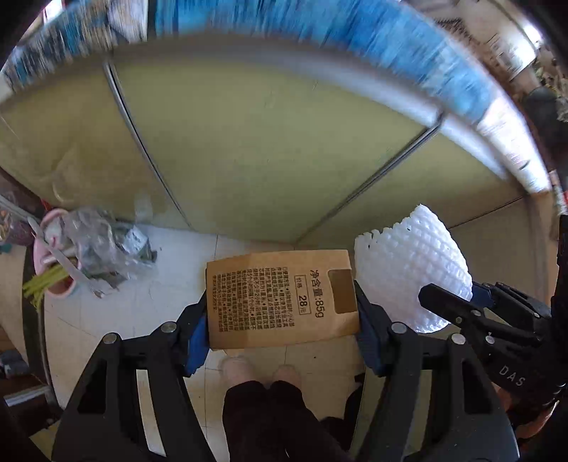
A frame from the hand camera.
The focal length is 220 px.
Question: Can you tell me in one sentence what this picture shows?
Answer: A black gripper holds a brown printed packet above a pale tiled floor, with a yellow-green panelled surface behind it and a crumpled white item at the right.

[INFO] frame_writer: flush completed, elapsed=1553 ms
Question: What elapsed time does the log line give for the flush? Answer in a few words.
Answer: 1553 ms

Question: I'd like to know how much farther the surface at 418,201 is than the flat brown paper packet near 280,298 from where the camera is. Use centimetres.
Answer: 30.9 cm

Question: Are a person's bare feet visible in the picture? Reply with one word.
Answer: Yes

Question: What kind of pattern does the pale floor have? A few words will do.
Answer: Square tiles with grout lines

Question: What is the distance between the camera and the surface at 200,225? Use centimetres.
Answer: 65.6 cm

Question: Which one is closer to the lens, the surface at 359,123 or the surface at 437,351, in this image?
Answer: the surface at 437,351

